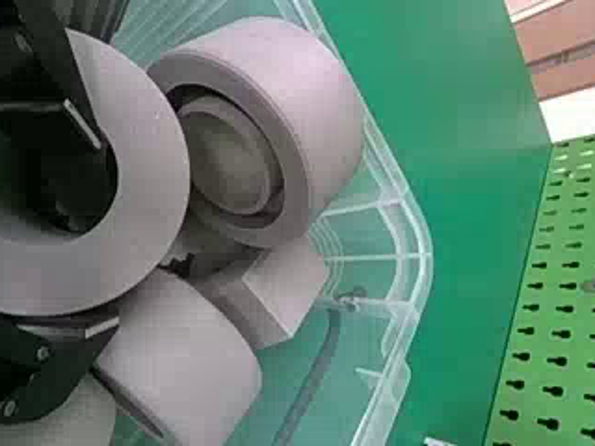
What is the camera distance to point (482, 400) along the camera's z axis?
586 millimetres

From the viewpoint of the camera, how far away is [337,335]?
9.30 inches

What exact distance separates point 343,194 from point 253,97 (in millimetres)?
107

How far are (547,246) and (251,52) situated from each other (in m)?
0.808

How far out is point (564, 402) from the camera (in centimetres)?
56.0

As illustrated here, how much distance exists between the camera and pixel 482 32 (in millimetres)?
750

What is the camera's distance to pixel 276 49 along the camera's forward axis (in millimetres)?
157

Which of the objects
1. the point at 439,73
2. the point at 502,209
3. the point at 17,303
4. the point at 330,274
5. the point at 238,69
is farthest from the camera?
the point at 502,209

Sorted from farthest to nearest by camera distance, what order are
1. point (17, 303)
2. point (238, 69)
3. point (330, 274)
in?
point (330, 274), point (238, 69), point (17, 303)

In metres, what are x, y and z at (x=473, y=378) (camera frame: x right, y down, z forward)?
(0.250, 0.222, 0.573)

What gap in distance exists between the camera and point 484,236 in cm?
65.5

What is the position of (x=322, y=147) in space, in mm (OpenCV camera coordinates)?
(10, -30, 158)

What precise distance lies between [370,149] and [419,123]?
0.375 m

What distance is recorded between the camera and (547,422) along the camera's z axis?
0.571 metres

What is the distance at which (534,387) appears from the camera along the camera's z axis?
59.6 cm

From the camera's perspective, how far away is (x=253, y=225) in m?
0.187

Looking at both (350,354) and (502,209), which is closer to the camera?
(350,354)

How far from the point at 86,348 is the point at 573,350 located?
69.7 cm

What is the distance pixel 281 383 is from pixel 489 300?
521 mm

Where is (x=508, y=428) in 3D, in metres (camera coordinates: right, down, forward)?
(0.301, 0.294, 0.572)

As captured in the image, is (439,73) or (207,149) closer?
(207,149)

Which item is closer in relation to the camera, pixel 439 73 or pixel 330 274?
pixel 330 274

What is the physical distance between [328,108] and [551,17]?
1.706m
